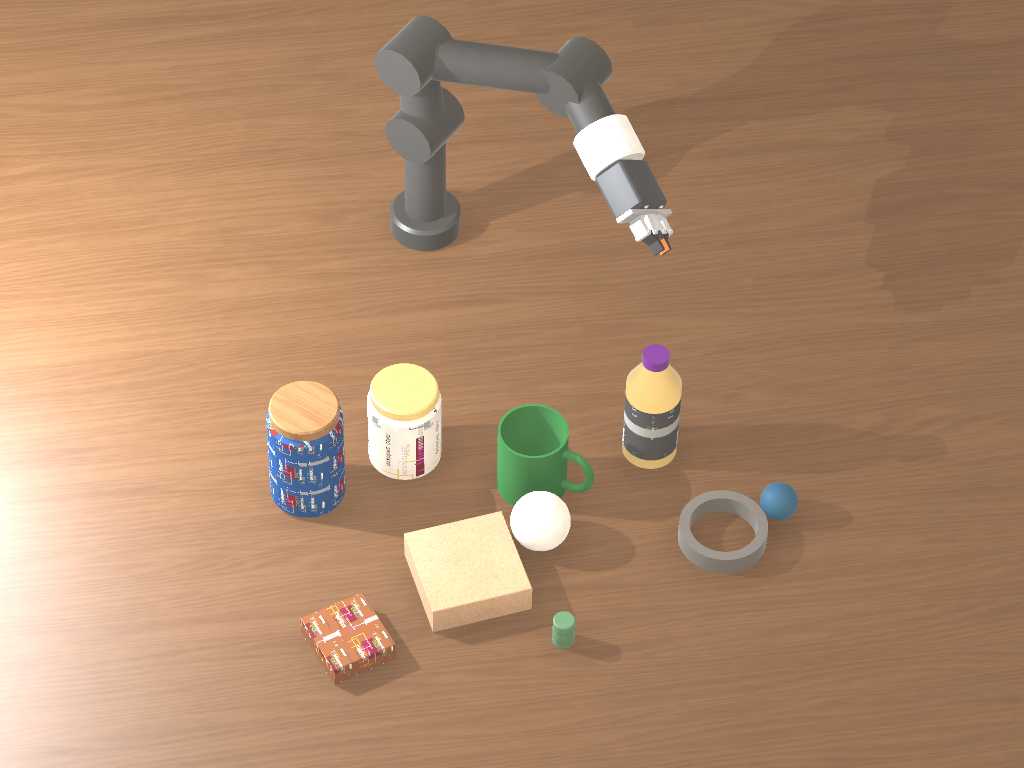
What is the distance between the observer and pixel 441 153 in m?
3.809

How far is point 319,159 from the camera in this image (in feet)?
13.120

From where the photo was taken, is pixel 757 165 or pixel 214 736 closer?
pixel 214 736

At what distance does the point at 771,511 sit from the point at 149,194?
2.914 ft

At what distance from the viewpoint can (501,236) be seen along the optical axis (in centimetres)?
391.8

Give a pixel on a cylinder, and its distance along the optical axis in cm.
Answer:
(563, 630), 348.9 cm

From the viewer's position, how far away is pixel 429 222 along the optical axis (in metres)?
3.883

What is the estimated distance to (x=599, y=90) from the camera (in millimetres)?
3724

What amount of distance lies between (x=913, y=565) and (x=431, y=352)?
62.0 cm

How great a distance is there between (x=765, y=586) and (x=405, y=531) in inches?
15.91

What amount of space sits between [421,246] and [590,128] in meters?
0.303

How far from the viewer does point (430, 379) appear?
11.847 feet

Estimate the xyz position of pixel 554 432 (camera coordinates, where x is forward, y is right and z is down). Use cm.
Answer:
(364.1, 4.8, 5.4)

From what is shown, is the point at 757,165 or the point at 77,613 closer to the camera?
the point at 77,613

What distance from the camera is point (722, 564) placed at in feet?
11.728

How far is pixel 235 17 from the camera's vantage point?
4.165m

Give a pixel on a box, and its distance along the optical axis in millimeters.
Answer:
[348, 638], 3487 millimeters

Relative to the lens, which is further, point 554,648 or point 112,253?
point 112,253

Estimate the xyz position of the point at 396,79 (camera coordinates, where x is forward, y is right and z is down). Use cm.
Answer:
(371.1, -13.2, -34.8)
